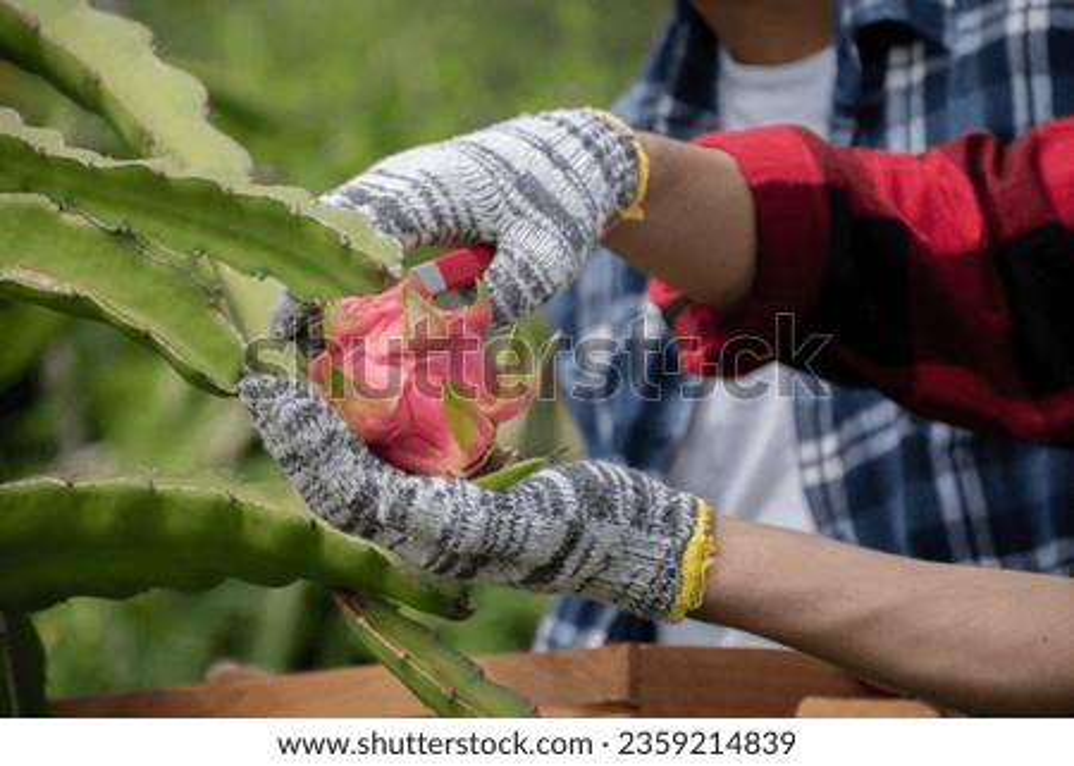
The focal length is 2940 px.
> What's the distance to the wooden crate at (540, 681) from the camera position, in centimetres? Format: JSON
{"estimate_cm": 146.9}
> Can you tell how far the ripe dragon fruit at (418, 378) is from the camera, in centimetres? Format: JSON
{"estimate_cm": 123.5}
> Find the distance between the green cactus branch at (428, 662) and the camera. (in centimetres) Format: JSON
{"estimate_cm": 132.4}
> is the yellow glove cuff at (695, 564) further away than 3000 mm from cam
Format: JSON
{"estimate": false}
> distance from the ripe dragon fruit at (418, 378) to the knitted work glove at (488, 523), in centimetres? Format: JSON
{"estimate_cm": 7.0}
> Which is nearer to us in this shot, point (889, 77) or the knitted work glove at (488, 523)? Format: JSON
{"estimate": "knitted work glove at (488, 523)"}
